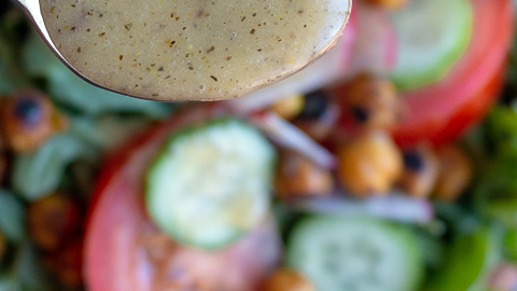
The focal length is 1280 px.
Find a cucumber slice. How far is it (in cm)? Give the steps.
Pixel: (357, 263)
Opposite edges: (288, 245), (421, 280)
Size in pixels = sqrt((421 - 288)^2 + (280 - 245)^2) = 138 px
True size: about 3.8 cm
Depth = focal length * true size / size in pixels = 1280 * 3.8 / 138 = 35.2 cm
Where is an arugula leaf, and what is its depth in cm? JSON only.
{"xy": [458, 274], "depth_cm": 34.5}
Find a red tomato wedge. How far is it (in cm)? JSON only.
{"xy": [167, 274], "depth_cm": 34.7}
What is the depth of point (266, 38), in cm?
26.8
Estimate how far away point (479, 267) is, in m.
0.340
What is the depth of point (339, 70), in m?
0.346
